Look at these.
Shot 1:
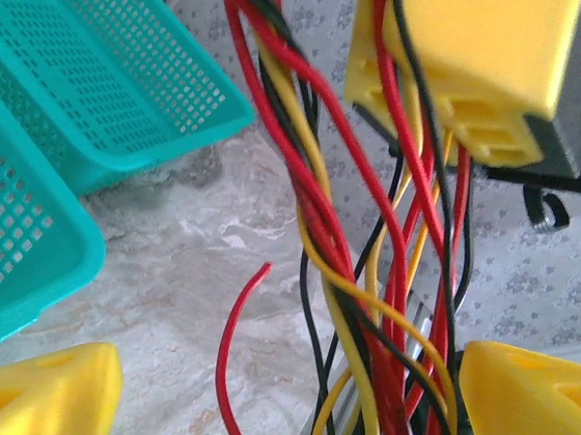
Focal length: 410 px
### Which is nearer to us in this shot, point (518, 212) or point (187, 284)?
Checking point (518, 212) against point (187, 284), the one with less depth is point (187, 284).

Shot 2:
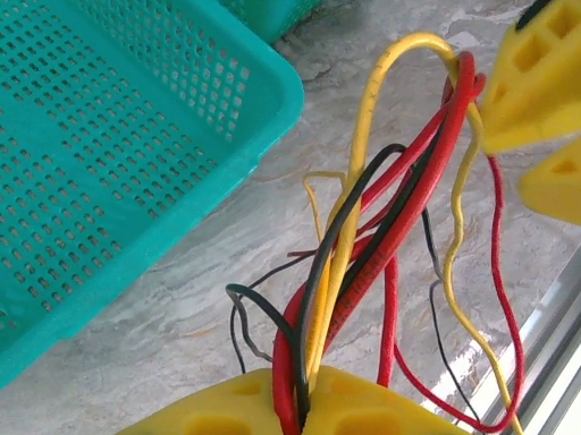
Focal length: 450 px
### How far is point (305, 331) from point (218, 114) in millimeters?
A string stretched from point (305, 331) to point (218, 114) would measure 291 mm.

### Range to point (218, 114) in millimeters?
Seen from the camera, point (218, 114) lies at a depth of 342 mm.

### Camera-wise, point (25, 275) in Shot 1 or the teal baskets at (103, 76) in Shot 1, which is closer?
Checking point (25, 275) in Shot 1 against the teal baskets at (103, 76) in Shot 1, the one with less depth is point (25, 275) in Shot 1.

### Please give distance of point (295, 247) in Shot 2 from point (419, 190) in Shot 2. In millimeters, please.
The distance of point (295, 247) in Shot 2 from point (419, 190) in Shot 2 is about 270 mm.

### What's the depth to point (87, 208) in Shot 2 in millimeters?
The depth of point (87, 208) in Shot 2 is 336 mm.

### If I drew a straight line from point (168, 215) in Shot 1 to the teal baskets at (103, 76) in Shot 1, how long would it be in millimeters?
Measured point to point, point (168, 215) in Shot 1 and the teal baskets at (103, 76) in Shot 1 are 213 mm apart.

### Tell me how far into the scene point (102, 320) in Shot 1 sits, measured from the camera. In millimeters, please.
The distance between the camera and point (102, 320) in Shot 1 comes out to 344 mm.

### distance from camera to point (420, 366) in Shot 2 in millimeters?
The distance between the lens and point (420, 366) in Shot 2 is 332 mm.

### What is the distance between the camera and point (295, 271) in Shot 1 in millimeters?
The distance between the camera and point (295, 271) in Shot 1 comes out to 559 mm.

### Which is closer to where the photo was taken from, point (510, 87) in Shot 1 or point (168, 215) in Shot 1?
Looking at point (510, 87) in Shot 1 and point (168, 215) in Shot 1, the camera sits closer to point (510, 87) in Shot 1.

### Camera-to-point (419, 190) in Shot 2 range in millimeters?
Relative to the camera, point (419, 190) in Shot 2 sits at a depth of 83 mm.

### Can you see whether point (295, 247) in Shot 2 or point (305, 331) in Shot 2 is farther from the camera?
In terms of distance to the camera, between point (295, 247) in Shot 2 and point (305, 331) in Shot 2 the larger belongs to point (295, 247) in Shot 2.

